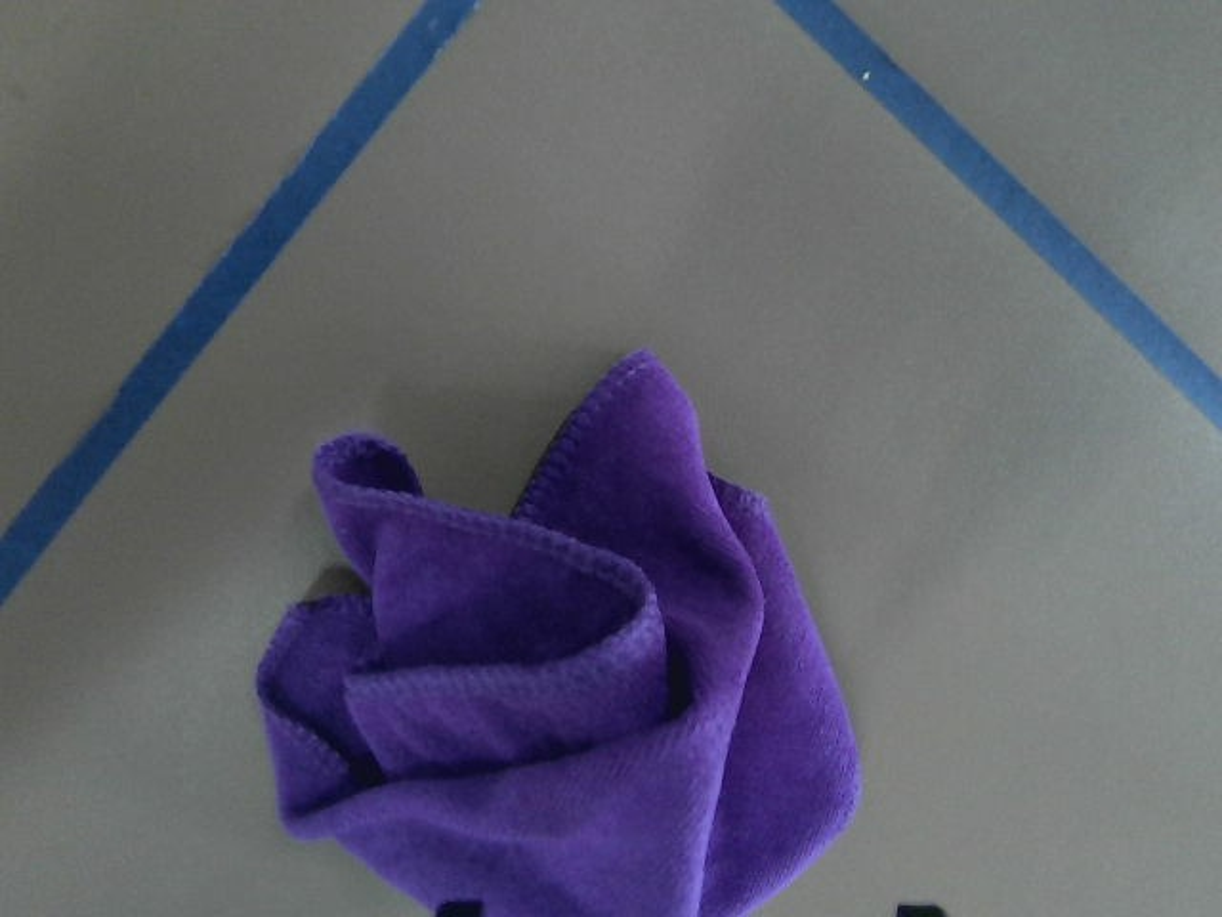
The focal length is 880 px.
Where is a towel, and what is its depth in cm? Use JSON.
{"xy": [575, 711], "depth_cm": 17.1}
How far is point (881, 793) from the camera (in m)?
0.255
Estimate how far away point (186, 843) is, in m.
0.233
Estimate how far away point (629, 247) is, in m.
0.224
